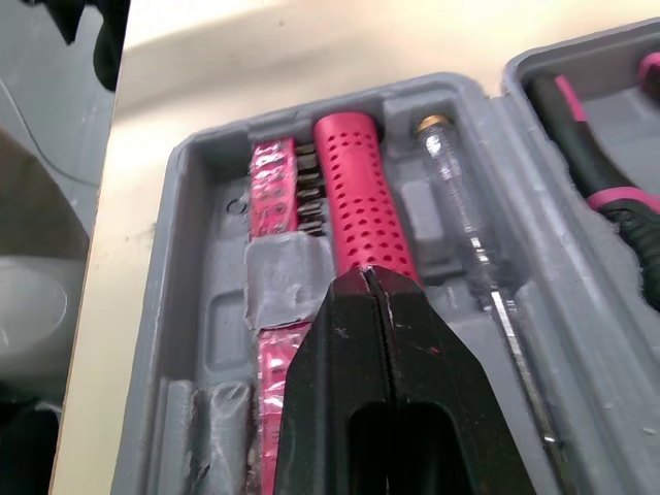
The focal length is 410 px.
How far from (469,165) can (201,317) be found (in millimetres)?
102

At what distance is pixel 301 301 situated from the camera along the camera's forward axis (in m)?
0.119

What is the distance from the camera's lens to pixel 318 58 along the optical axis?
20.8 centimetres

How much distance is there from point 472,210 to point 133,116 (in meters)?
0.192

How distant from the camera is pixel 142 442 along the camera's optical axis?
0.339 ft

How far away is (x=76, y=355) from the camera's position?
0.145 meters

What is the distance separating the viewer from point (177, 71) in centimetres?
23.5

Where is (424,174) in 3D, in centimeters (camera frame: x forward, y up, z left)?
(14.1, 2.6, -3.2)

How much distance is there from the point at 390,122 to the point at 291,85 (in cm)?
7.5

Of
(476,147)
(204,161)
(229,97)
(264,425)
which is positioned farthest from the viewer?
(229,97)

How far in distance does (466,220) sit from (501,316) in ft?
0.106

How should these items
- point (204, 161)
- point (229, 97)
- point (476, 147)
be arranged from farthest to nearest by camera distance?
point (229, 97) > point (204, 161) > point (476, 147)

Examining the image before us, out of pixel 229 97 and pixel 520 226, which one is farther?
pixel 229 97

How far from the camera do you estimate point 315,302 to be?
118 millimetres

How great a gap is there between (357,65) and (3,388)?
10.79 inches

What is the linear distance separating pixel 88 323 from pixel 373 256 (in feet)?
0.371

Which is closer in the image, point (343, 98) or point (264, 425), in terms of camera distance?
point (264, 425)

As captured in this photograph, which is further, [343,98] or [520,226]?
[343,98]

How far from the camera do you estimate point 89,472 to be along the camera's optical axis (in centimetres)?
12.1

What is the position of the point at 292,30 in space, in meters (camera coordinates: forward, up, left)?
(0.229, 0.125, 0.023)

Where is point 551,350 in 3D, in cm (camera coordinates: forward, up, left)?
(9.7, -2.4, -5.3)

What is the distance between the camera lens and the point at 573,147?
0.126 meters

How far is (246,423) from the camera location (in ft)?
0.341
